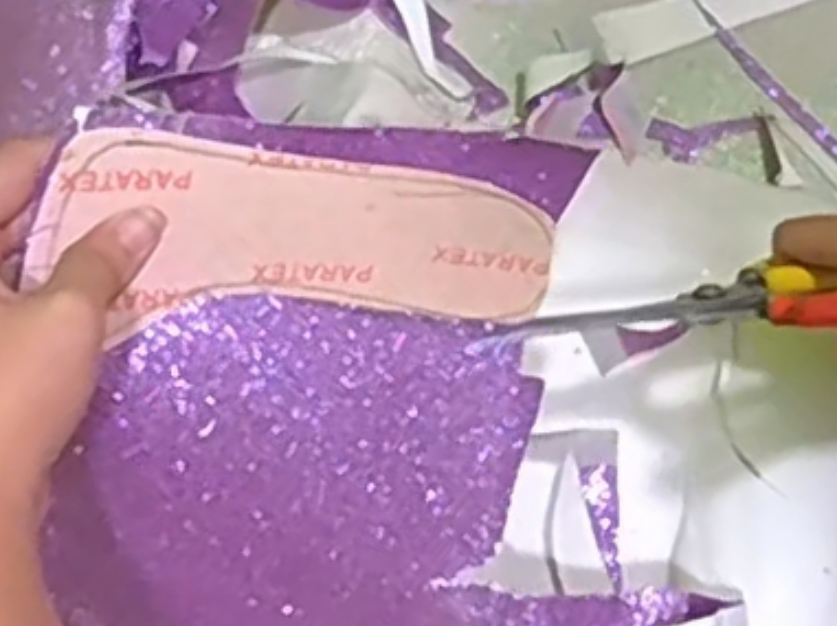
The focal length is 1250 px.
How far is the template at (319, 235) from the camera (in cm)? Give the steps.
Edge pixels: (28, 232), (554, 232)
Real span ≈ 16.5 cm
Apparent span = 554 - 28 = 526 px
Depth = focal length × real span / apparent span = 1250 × 16.5 / 526 = 39.2 cm
